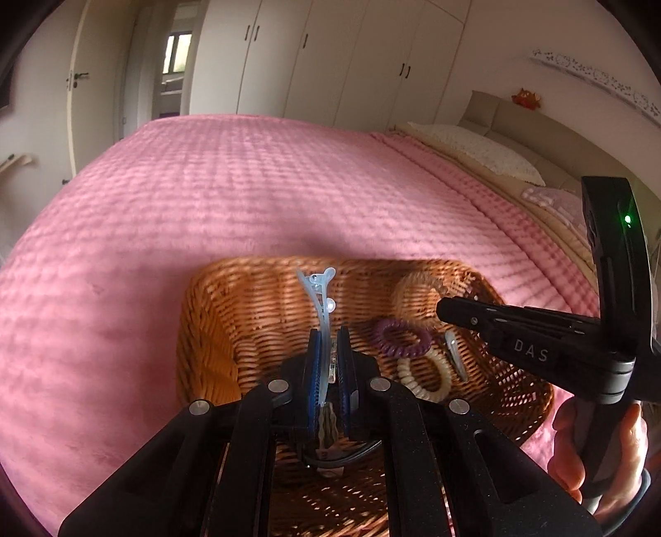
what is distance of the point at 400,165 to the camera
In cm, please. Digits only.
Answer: 80.7
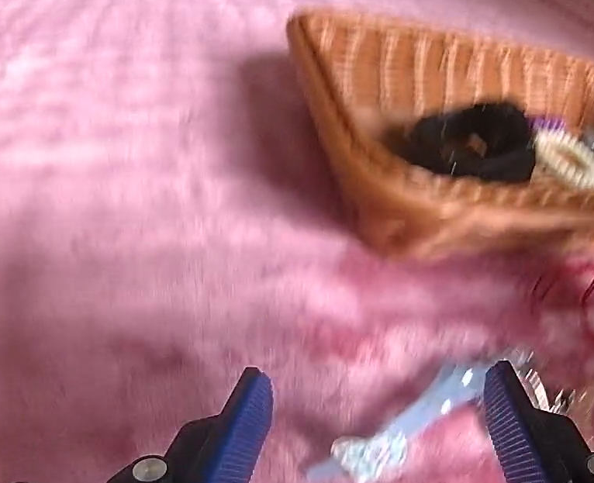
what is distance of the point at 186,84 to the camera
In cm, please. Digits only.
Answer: 30.4
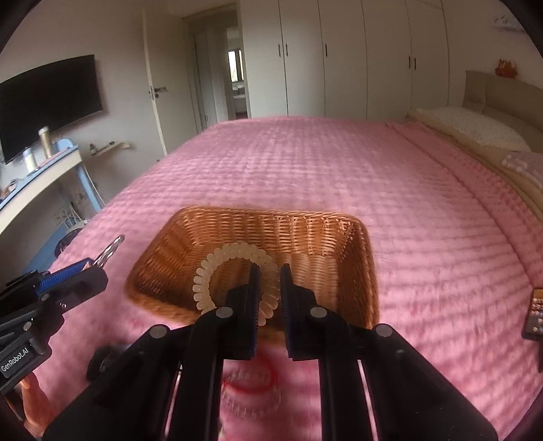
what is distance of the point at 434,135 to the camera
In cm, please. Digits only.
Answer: 81.5
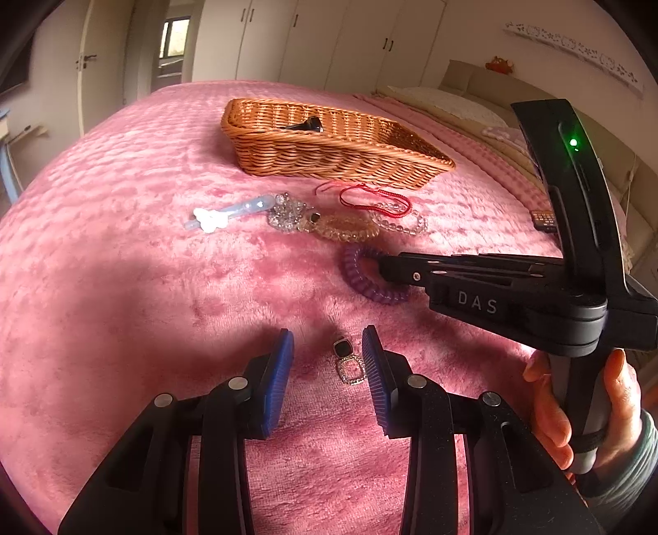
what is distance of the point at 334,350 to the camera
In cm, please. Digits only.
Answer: 13.1
